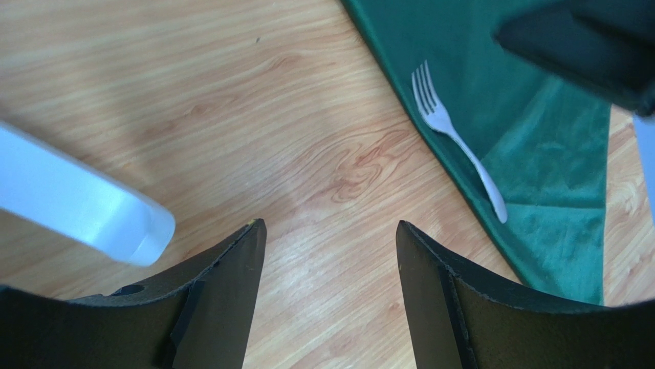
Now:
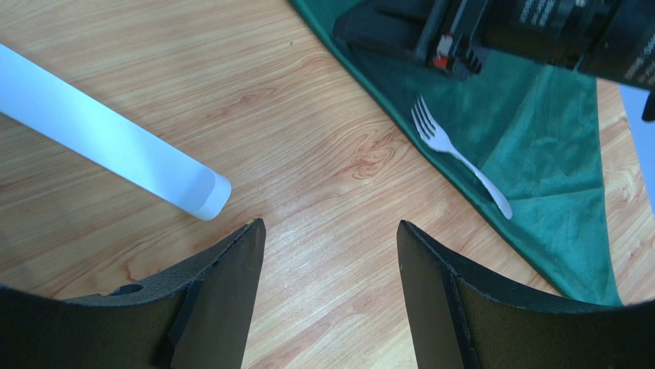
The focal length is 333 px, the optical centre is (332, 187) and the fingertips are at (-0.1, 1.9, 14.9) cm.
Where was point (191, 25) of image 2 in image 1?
[125, 14]
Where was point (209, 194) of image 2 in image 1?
[143, 236]
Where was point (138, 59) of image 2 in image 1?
[51, 58]
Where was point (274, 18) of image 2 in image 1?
[236, 7]
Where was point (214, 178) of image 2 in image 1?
[150, 215]
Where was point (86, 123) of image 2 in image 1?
out of view
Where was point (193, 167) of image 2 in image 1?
[124, 201]
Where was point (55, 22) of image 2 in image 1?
out of view
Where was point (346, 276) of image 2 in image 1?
[322, 316]
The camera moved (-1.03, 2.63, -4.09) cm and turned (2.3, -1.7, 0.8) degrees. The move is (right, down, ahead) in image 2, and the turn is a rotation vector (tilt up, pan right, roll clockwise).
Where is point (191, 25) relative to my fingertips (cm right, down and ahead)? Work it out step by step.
Match in image 1: (125, 14)
Lens distortion: small
Corrected for the turn = (125, 14) rotated by (-2.3, 1.7, -0.8) degrees = (140, 36)
Disparity in x = 140 - 191 = -51 px
Pixels from centre = 140 - 332 = -192 px
Depth = (focal length * move right - pixels from centre * move ahead) / disparity = (333 * (-1.03) - (-192) * (-4.09)) / (-51) = (-342.99 - 785.28) / (-51) = -1128.27 / (-51) = 22.1 cm
Right of the camera = (x - centre x) * depth / focal length = (191 - 332) * 22.1 / 333 = -9.4 cm
Down from the camera = (y - centre y) * depth / focal length = (25 - 187) * 22.1 / 333 = -10.8 cm
From the fingertips = (right, down, depth) - fingertips = (-9.4, -10.8, 22.1) - (-0.1, 1.9, 14.9) = (-9.3, -12.7, 7.2) cm
Between the fingers? no
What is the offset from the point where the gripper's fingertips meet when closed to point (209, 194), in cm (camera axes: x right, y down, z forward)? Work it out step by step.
Match in image 1: (143, 236)
Lens distortion: small
Corrected for the turn = (143, 236) rotated by (-2.3, 1.7, -0.8) degrees = (155, 251)
Disparity in y = 251 - 194 = 57 px
Pixels from centre = 251 - 187 = 64 px
Depth = (focal length * move down - pixels from centre * move ahead) / disparity = (333 * 2.63 - 64 * (-4.09)) / 57 = (875.79 - (-261.76)) / 57 = 1137.55 / 57 = 20.0 cm
Right of the camera = (x - centre x) * depth / focal length = (209 - 332) * 20.0 / 333 = -7.4 cm
Down from the camera = (y - centre y) * depth / focal length = (194 - 187) * 20.0 / 333 = 0.4 cm
From the fingertips = (right, down, depth) - fingertips = (-7.4, 0.4, 20.0) - (-0.1, 1.9, 14.9) = (-7.3, -1.5, 5.1) cm
Between the fingers? no
